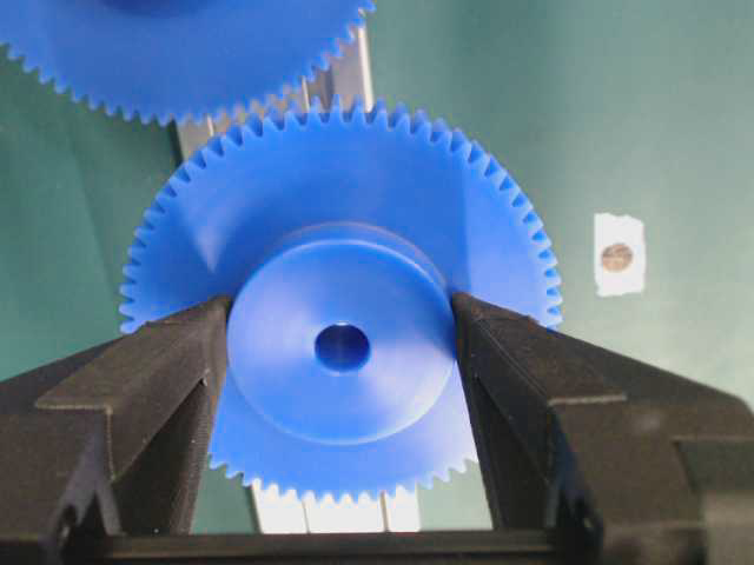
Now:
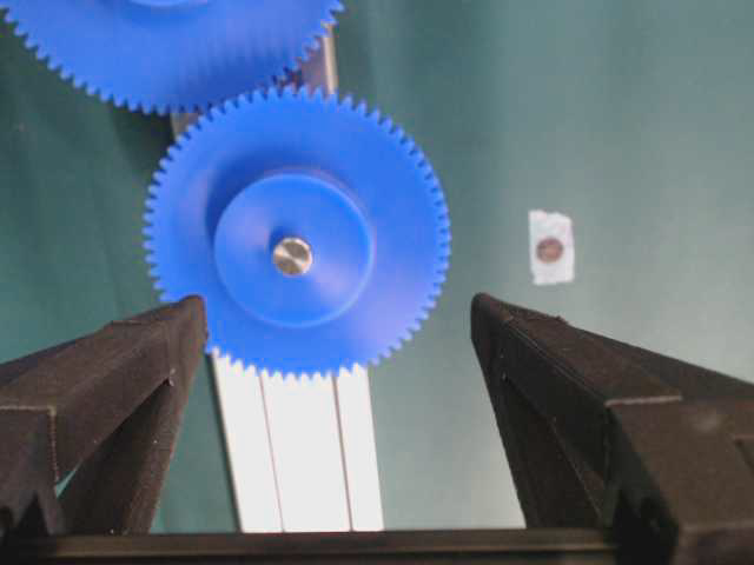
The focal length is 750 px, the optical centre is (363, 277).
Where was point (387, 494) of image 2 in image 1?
[427, 520]
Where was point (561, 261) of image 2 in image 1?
[630, 270]
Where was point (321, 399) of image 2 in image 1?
hidden
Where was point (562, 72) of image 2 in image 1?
[640, 52]
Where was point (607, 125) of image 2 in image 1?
[690, 114]
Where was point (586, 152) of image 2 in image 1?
[663, 146]
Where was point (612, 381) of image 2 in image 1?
on the gripper
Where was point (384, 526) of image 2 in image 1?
hidden
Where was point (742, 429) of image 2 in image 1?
on the gripper
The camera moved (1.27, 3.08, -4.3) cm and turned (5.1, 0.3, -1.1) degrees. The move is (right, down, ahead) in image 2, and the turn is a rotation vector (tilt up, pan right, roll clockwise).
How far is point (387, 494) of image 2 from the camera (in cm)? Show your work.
In image 1: (427, 520)
Lens distortion: small
With the camera's turn undone = (427, 520) rotated by (-5.1, -0.3, 1.1) degrees = (420, 597)
Disparity in y = 597 - 494 = 103 px
Pixels from centre = 597 - 277 = 320 px
Depth = (focal length × move down - pixels from centre × move ahead) / disparity = (750 × 3.08 - 320 × (-4.3)) / 103 = (2310 - (-1376)) / 103 = 3686 / 103 = 35.8 cm
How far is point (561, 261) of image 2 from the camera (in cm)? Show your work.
In image 1: (630, 270)
Lens distortion: small
With the camera's turn undone = (630, 270) rotated by (-5.1, -0.3, 1.1) degrees = (626, 342)
Disparity in y = 342 - 261 = 81 px
Pixels from centre = 342 - 277 = 65 px
Depth = (focal length × move down - pixels from centre × move ahead) / disparity = (750 × 3.08 - 65 × (-4.3)) / 81 = (2310 - (-279.5)) / 81 = 2589.5 / 81 = 32.0 cm
